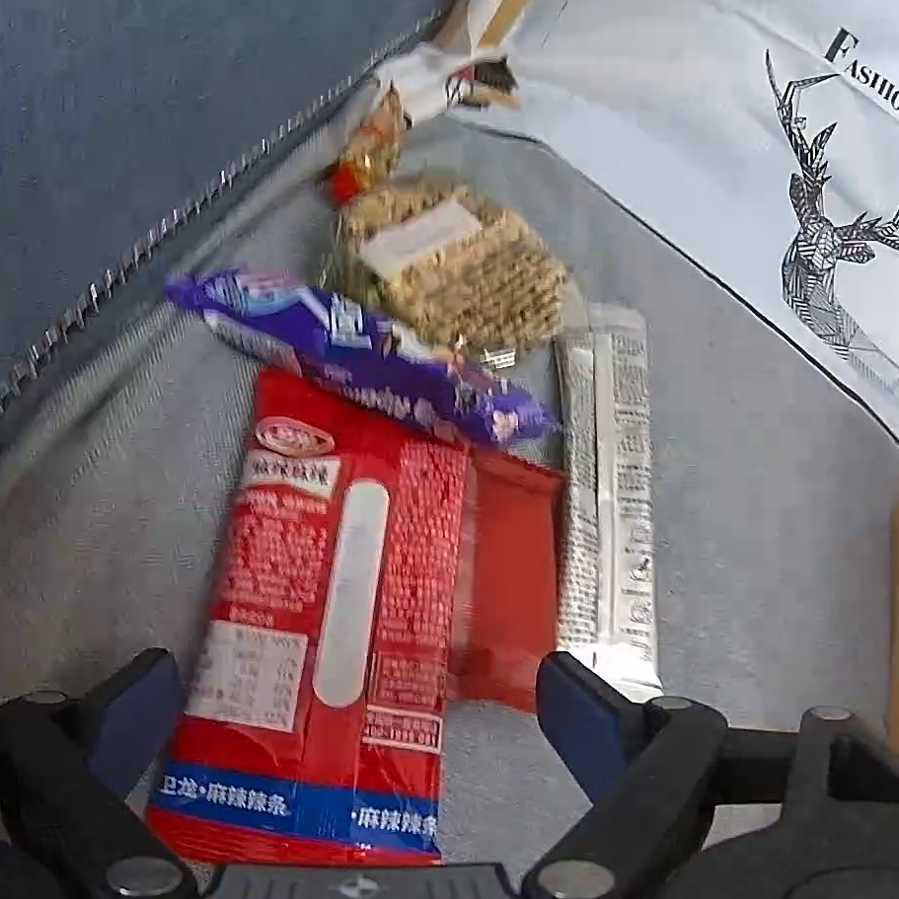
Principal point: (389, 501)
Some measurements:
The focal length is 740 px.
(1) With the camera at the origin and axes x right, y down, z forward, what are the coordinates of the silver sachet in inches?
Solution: (3.1, 0.2, 8.8)
